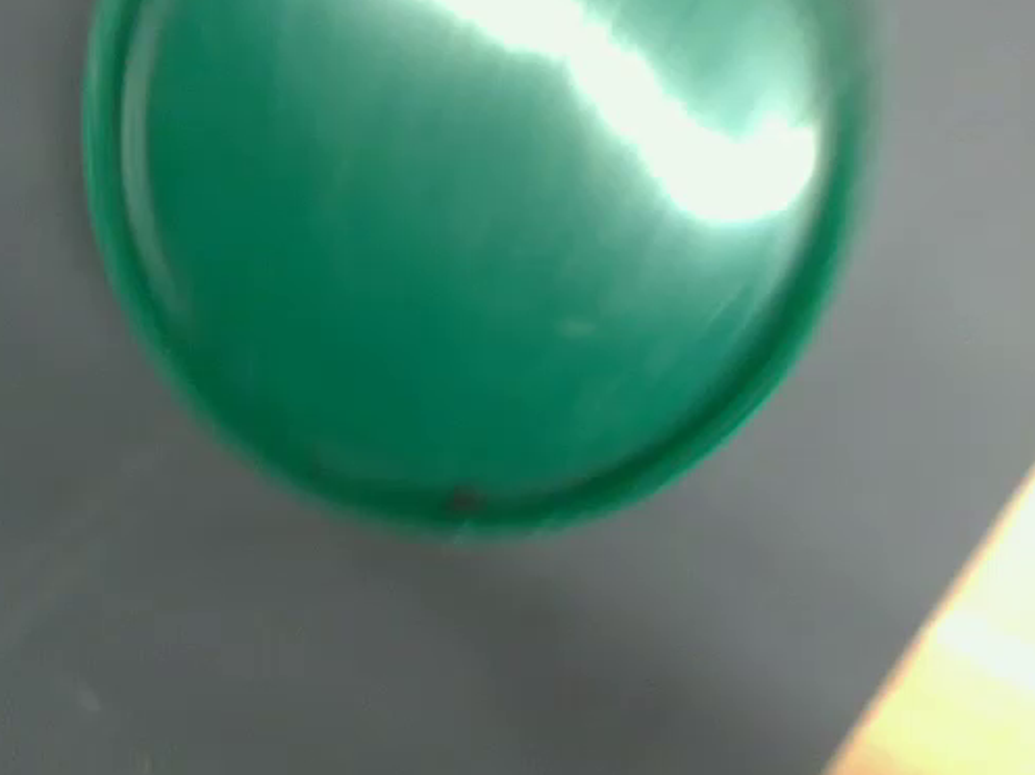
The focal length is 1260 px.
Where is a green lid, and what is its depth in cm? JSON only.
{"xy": [473, 223], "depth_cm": 15.4}
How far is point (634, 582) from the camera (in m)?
0.174
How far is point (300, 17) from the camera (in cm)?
14.5
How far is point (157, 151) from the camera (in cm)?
14.8
